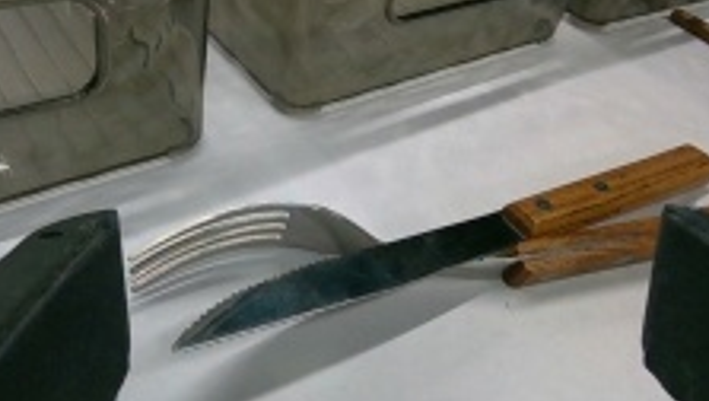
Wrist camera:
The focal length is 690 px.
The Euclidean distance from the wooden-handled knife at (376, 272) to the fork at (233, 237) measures 42 millimeters.
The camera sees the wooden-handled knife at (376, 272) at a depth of 176 millimeters.
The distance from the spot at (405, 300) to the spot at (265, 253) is 41 millimeters.
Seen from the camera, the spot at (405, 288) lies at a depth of 194 millimeters.
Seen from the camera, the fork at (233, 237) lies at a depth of 190 millimeters.
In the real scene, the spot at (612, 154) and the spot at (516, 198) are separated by 54 millimeters, point to point.
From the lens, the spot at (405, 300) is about 191 millimeters away.
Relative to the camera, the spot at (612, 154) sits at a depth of 261 millimeters.
